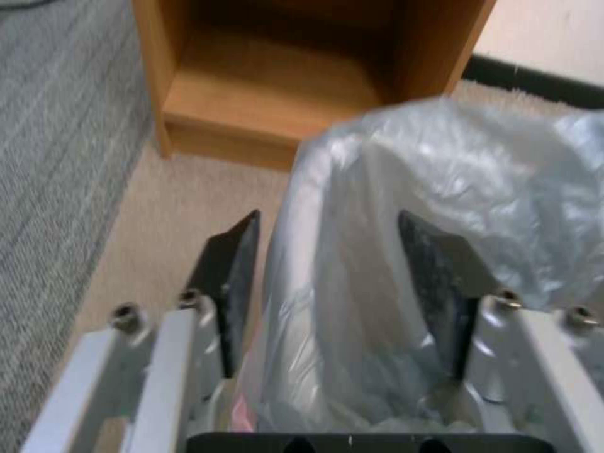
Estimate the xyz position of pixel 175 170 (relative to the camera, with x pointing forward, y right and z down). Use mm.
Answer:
(465, -192, -65)

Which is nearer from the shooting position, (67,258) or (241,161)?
(67,258)

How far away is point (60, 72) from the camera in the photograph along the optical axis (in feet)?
1.71

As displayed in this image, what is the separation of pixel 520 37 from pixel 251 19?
0.61 meters

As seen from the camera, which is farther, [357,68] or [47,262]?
[357,68]

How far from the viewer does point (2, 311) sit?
1.080 feet

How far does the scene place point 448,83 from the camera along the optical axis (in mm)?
383

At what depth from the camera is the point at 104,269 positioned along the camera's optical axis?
1.231 feet

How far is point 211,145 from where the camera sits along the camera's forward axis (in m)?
0.47

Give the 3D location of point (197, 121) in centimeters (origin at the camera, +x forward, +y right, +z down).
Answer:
(43.2, -14.8, -11.2)

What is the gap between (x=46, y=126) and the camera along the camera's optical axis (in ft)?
1.52

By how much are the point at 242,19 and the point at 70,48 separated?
315mm

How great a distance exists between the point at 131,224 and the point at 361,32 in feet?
1.68

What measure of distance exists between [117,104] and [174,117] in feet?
0.52

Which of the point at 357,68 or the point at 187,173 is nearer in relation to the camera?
the point at 187,173

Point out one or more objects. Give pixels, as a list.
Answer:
- bag (377, 251)

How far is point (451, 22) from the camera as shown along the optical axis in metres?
0.39

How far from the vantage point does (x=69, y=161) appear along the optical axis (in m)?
0.44
